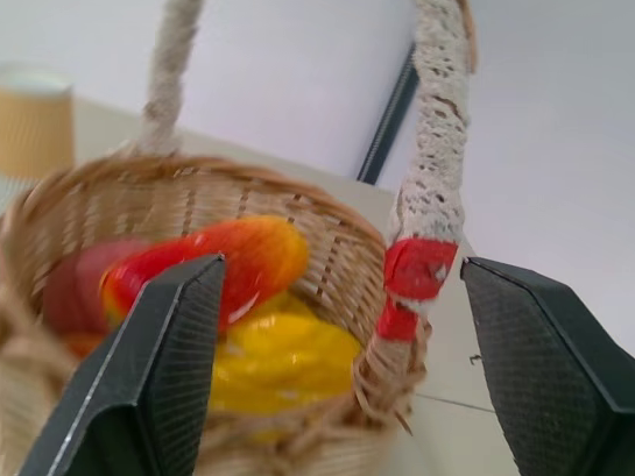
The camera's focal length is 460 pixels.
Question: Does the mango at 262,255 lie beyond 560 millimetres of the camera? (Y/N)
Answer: N

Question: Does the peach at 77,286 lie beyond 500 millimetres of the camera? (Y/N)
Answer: N

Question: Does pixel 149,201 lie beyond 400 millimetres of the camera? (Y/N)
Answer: N

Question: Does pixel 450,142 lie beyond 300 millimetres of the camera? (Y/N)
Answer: N

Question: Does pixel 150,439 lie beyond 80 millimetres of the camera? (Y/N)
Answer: N

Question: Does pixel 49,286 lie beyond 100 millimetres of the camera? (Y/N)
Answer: Y

